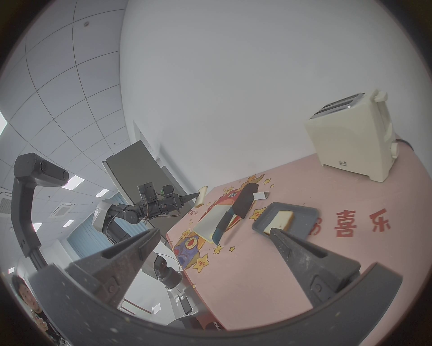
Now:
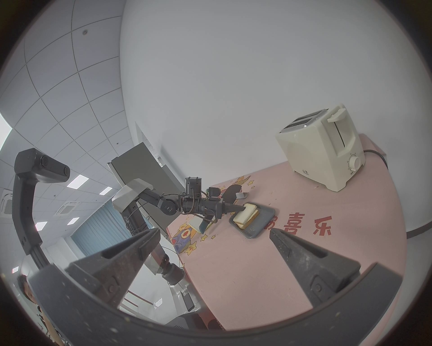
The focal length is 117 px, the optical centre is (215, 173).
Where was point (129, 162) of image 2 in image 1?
[124, 160]
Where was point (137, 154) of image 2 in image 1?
[134, 153]
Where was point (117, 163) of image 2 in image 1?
[113, 163]
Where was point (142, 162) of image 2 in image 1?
[139, 160]
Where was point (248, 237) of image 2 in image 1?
hidden
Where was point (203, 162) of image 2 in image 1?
[209, 159]
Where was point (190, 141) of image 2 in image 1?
[195, 135]
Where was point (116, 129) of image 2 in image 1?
[113, 128]
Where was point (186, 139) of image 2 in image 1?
[190, 133]
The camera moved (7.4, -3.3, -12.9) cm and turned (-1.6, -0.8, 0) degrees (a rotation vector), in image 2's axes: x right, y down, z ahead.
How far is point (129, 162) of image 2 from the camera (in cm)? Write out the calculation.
Match in image 1: (124, 160)
Lens distortion: too large to triangulate
Depth ≈ 113.6 cm
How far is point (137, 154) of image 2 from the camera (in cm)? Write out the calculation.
Match in image 1: (134, 153)
Lens distortion: too large to triangulate
Depth ≈ 121.1 cm
